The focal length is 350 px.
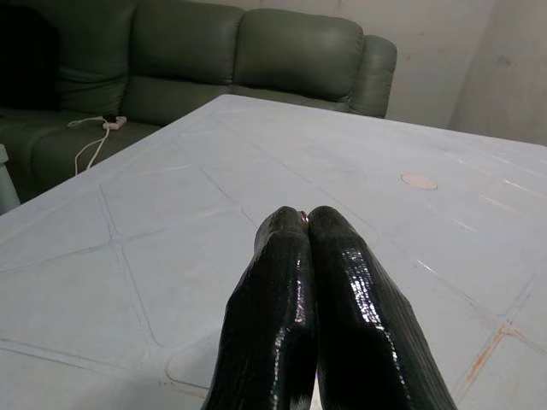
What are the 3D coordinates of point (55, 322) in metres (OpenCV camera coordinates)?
(-0.119, 0.065, 0.191)

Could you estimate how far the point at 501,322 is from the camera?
0.239 metres

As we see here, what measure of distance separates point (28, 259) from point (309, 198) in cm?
25.3

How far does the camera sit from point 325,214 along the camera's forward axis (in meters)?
0.093

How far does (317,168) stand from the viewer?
45.8cm

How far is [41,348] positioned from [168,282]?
0.249ft

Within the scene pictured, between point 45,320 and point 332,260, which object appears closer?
point 332,260

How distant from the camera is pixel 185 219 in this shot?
0.305 m

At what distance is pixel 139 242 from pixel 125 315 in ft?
0.245

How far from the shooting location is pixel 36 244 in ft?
0.808

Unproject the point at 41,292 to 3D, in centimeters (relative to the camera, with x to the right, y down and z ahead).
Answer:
(-13.9, 5.3, 20.8)

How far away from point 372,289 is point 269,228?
0.100 ft

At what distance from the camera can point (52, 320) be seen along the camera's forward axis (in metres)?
0.192

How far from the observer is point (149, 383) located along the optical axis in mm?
168

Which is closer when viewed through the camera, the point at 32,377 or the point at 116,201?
the point at 32,377

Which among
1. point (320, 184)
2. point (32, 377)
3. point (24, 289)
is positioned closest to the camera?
point (32, 377)

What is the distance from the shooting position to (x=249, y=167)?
1.414 feet

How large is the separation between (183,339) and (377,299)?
0.158 meters

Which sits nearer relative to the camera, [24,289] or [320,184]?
[24,289]

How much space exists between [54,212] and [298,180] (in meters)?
0.251

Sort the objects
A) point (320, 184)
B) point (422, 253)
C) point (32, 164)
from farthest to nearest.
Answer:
point (32, 164), point (320, 184), point (422, 253)

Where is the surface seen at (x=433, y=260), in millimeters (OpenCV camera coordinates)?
(139, 49, 297)

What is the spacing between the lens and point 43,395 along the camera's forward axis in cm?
15.5
